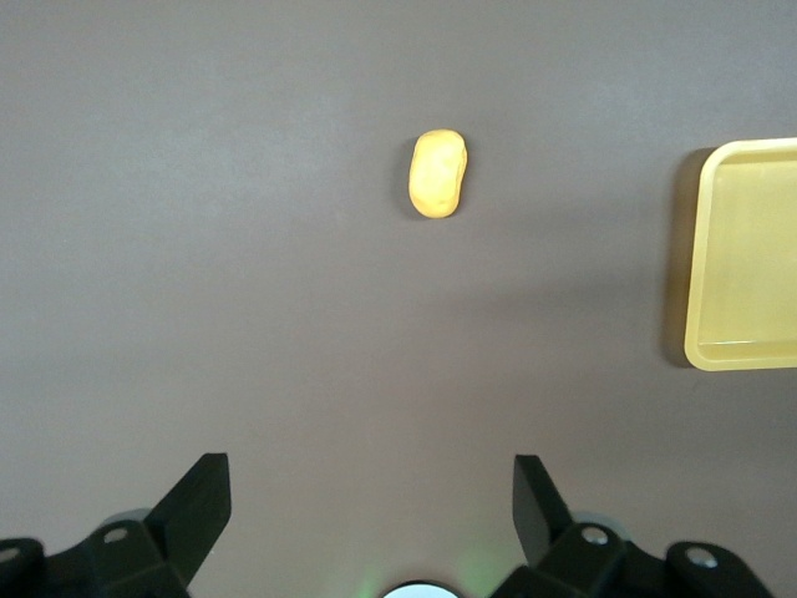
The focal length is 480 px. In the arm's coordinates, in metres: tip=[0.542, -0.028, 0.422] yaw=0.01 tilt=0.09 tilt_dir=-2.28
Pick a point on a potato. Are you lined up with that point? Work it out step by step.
Potato: pixel (436, 172)
Where the gripper would land: (414, 301)
Error right in the picture ~ 0.026 m
Error up in the picture ~ 0.144 m
Picture right, in the arm's axes = (cos(yaw), sin(yaw)) = (cos(0.01), sin(0.01)) = (1.000, 0.010)
Picture up, in the arm's axes = (-sin(yaw), cos(yaw)) = (-0.010, 1.000)
Move = error right * picture right + error up * picture up = 0.026 * (1.000, 0.010) + 0.144 * (-0.010, 1.000) = (0.025, 0.144) m
Target = tip + move = (0.542, -0.028) + (0.025, 0.144) = (0.567, 0.116) m
Distance to move = sqrt(0.025**2 + 0.144**2) = 0.146 m
Lined up (within 0.02 m)? 0.146 >= 0.02, so no
